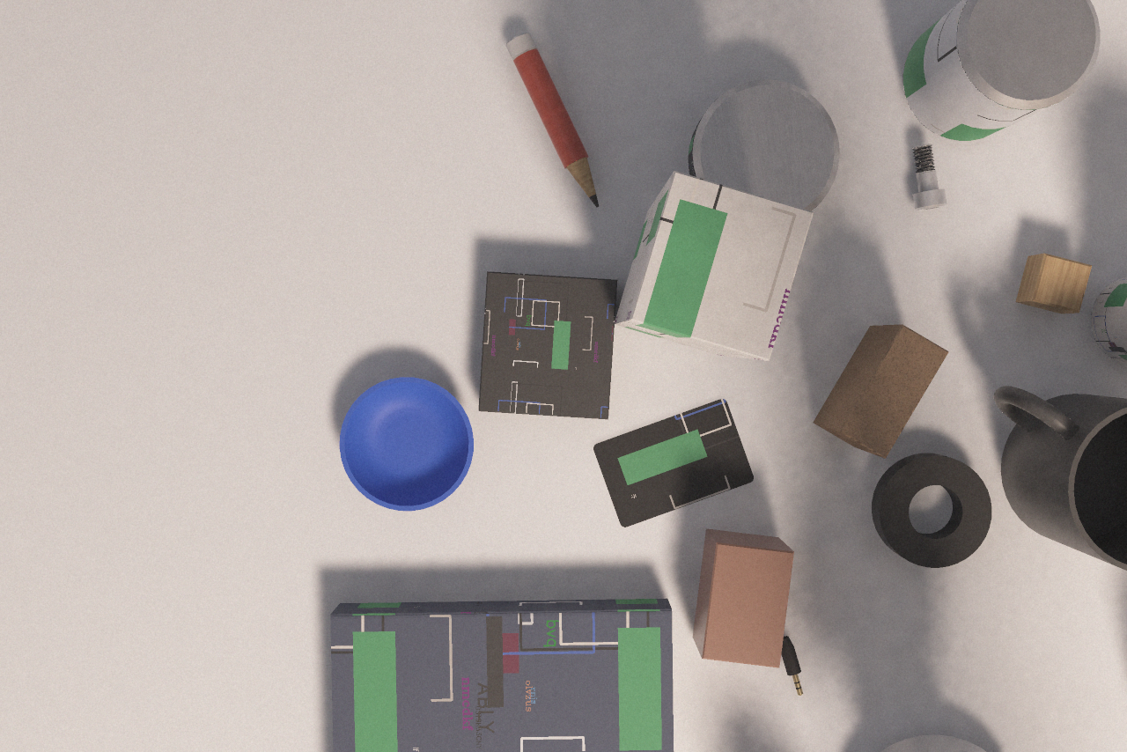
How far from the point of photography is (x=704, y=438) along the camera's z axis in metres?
0.75

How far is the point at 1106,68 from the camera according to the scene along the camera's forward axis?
0.74 m

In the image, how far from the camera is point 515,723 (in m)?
0.73

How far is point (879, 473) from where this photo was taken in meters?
0.75

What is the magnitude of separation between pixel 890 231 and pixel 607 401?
0.661ft

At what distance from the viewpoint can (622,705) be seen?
0.73m

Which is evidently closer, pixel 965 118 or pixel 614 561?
pixel 965 118

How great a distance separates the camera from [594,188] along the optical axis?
73.8cm

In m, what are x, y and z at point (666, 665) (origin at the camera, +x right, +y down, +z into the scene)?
(0.061, 0.169, 0.725)

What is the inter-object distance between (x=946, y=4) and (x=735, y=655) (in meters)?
0.41

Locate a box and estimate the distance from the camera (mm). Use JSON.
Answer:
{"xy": [880, 387], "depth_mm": 677}

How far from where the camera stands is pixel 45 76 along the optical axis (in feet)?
2.44

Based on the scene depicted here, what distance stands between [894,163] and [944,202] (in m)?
0.04

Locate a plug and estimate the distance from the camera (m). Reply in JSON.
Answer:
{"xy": [791, 662], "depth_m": 0.747}

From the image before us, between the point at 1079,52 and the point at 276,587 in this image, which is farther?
the point at 276,587

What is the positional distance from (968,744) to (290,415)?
1.489ft

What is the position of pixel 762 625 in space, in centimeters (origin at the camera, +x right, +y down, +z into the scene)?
(11.3, 14.1, 70.2)

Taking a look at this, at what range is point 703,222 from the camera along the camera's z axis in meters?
0.56
